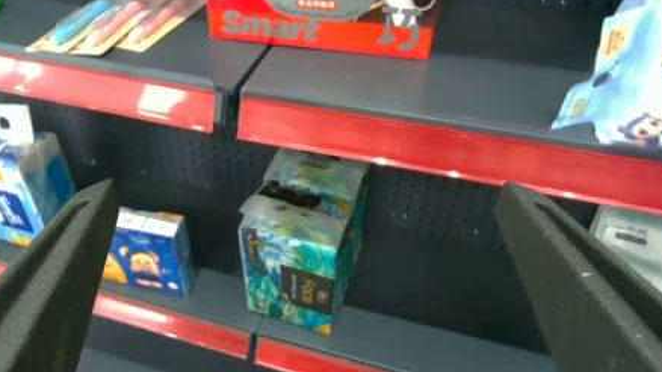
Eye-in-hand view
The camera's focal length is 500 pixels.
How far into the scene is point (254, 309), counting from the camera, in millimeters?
Approximately 711 mm.

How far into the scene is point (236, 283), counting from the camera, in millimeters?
Approximately 749 mm.

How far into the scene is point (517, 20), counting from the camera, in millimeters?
Approximately 611 mm.

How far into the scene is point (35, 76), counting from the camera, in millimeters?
Approximately 481 mm.

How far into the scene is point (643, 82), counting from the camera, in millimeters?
Approximately 389 mm.

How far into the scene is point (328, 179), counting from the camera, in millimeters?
Approximately 677 mm.

